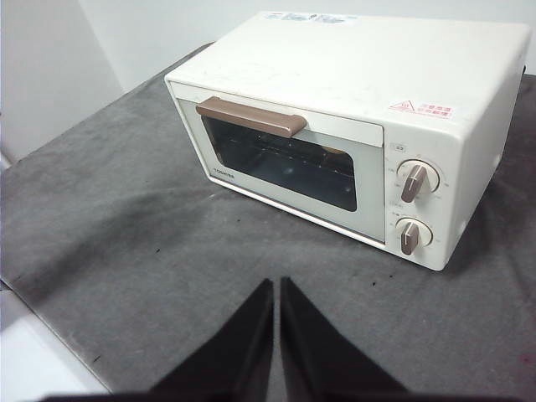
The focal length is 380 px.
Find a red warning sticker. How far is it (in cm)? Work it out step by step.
Position in the image: (429, 109)
Edges: (394, 103), (452, 113)
Size in the image = √((452 − 394)² + (113 − 103)²) = 59 px
Physical size ≈ 4.9 cm
Distance = focal length × physical size ÷ size in the image = 380 × 4.9 ÷ 59 = 31.6 cm
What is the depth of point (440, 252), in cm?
38.3
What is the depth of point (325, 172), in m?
0.515
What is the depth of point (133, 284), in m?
0.508
